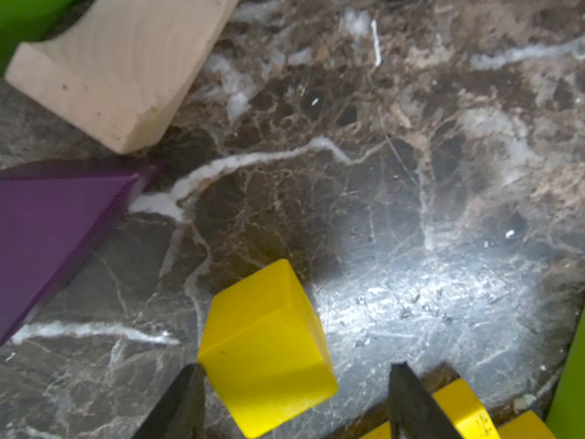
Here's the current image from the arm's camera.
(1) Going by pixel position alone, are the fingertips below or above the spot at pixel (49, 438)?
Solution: In the camera image, the fingertips are above the spot at pixel (49, 438).
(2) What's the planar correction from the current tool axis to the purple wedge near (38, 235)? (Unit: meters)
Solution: The gripper should go 0.061 meters to the left and 0.040 meters up.
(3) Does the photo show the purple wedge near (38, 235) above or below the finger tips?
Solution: In the photo, the purple wedge near (38, 235) is above the finger tips.
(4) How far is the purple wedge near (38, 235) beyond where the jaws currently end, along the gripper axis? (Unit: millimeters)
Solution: About 7 millimeters along the axis.
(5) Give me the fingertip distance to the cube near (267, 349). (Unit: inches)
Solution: It's 0.5 inches.
